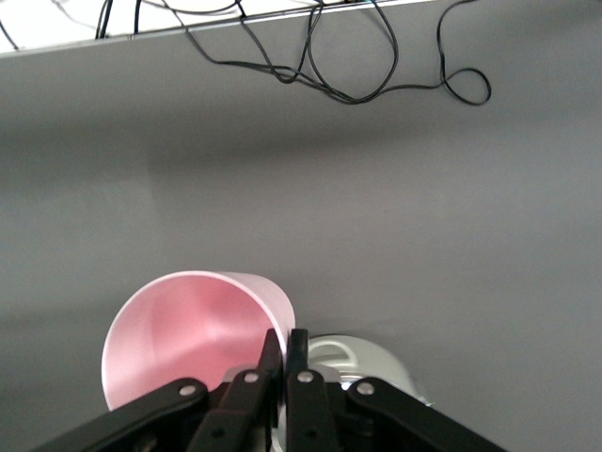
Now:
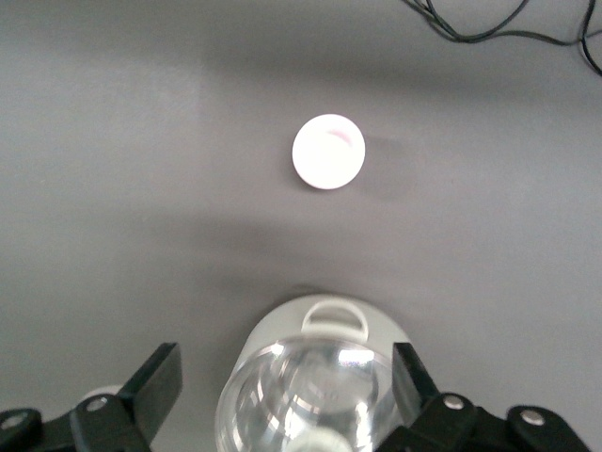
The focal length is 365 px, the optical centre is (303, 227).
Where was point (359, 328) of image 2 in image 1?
[348, 359]
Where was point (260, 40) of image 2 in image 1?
[194, 140]
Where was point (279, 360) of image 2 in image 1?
hidden
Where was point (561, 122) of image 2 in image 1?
[451, 144]
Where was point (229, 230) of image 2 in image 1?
hidden
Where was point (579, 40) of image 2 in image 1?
[443, 82]
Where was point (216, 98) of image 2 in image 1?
[168, 196]
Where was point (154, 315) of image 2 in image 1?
hidden
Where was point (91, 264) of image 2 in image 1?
[84, 379]
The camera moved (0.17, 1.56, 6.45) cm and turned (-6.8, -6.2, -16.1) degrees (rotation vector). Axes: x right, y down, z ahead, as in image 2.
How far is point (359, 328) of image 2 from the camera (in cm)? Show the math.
Match in image 1: (348, 359)
Lens distortion: small
Corrected for the turn = (348, 359) rotated by (6.8, 6.2, 16.1) degrees = (354, 326)
Disparity in x = 354 - 359 = -5 px, too small to triangulate
Estimated depth ≈ 39.4 cm
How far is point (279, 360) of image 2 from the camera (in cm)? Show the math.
Match in image 1: hidden, so can't triangulate
Estimated depth ≈ 48.7 cm
